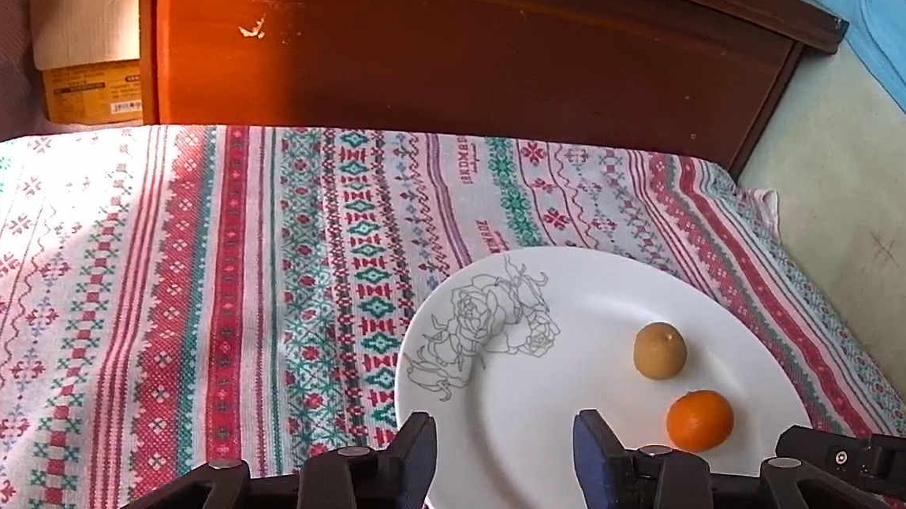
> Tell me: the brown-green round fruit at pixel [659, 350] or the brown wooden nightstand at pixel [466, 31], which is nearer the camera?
The brown-green round fruit
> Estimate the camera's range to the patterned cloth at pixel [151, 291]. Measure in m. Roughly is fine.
0.23 meters
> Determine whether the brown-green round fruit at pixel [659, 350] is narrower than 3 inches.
Yes
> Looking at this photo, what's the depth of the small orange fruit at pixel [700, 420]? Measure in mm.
240 millimeters
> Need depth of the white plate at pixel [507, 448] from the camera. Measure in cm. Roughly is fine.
23 centimeters
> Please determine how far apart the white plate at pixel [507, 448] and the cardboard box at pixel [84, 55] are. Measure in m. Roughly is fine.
0.44 meters
